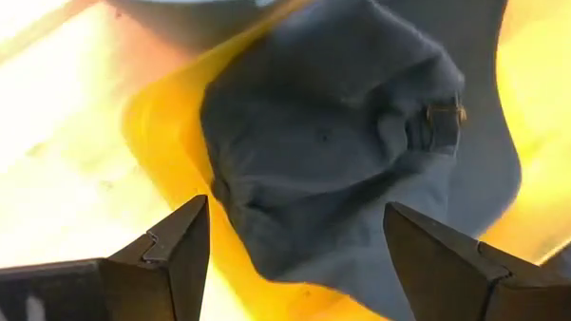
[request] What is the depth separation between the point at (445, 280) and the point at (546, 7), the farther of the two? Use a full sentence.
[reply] The front-to-back separation from the point at (445, 280) back to the point at (546, 7) is 6.2 inches.
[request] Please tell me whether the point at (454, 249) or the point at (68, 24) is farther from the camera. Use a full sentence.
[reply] Of the point at (454, 249) and the point at (68, 24), the more remote from the camera is the point at (68, 24).
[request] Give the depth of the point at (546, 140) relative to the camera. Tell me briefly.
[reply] The point at (546, 140) sits 9.6 inches from the camera.
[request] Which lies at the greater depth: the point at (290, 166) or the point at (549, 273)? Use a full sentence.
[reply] Of the point at (290, 166) and the point at (549, 273), the more remote from the camera is the point at (290, 166).
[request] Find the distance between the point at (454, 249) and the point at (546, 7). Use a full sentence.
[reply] The actual distance between the point at (454, 249) and the point at (546, 7) is close to 10.6 inches.
